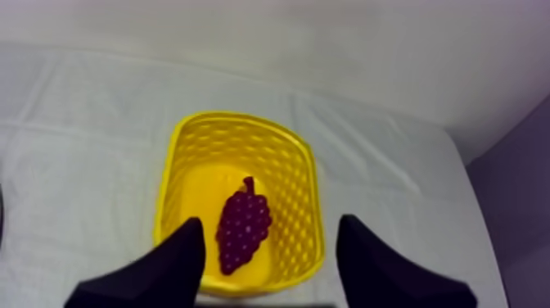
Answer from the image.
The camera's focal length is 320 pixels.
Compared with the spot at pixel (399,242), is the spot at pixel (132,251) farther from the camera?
No
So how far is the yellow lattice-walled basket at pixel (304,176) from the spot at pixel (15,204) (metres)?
0.392 m
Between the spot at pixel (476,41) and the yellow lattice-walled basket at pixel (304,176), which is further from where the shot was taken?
The spot at pixel (476,41)
